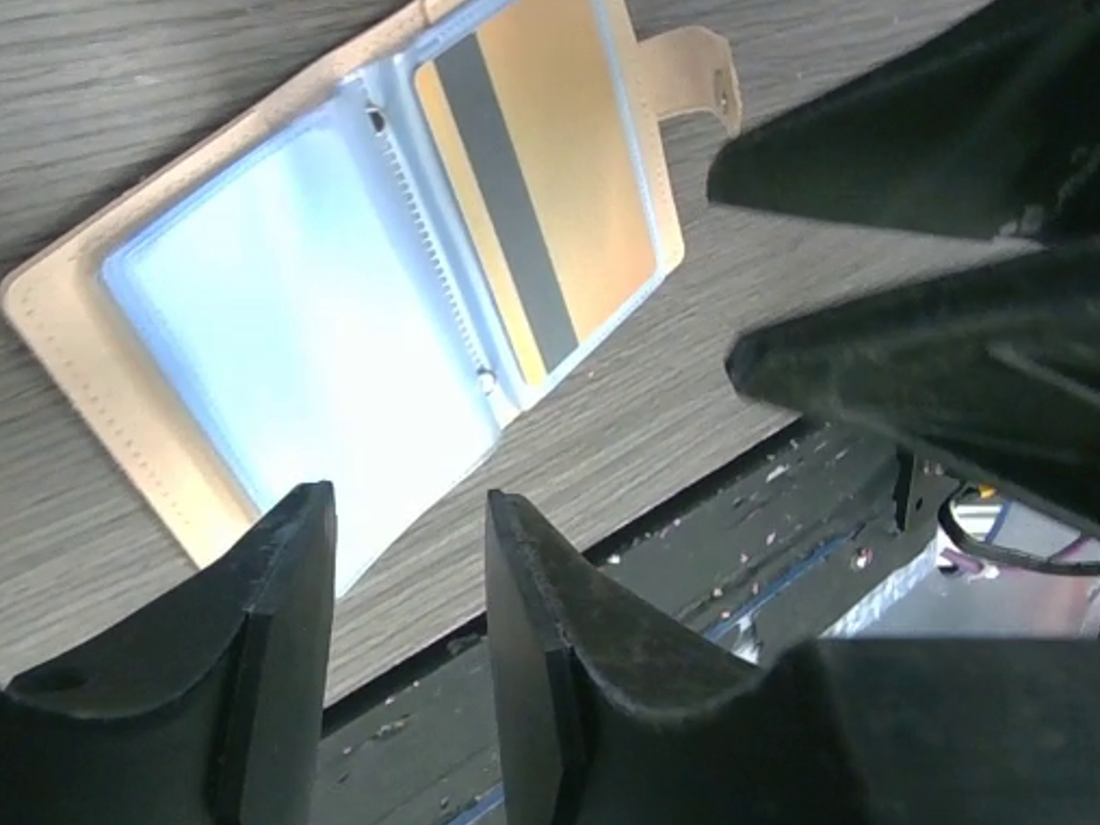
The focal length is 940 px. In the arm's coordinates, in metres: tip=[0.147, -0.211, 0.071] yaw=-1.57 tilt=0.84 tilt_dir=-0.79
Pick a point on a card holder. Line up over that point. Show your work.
Card holder: pixel (330, 299)
Where the gripper would land: (245, 417)
Offset right in the image ≈ 0.020 m
Offset up in the image ≈ 0.021 m
Image right, in the arm's axes = (cos(yaw), sin(yaw)) = (cos(-1.57), sin(-1.57)) = (0.001, -1.000)
Image up, in the arm's axes = (-sin(yaw), cos(yaw)) = (1.000, 0.001)
Move = offset right × image right + offset up × image up = 0.020 × (0.001, -1.000) + 0.021 × (1.000, 0.001) = (0.021, -0.020) m
Target = tip + move = (0.147, -0.211) + (0.021, -0.020) = (0.168, -0.231) m
Length of the move = √(0.021² + (-0.020)²) = 0.029 m
Lined up to begin with (within 0.02 m)? 0.029 ≥ 0.02, so no
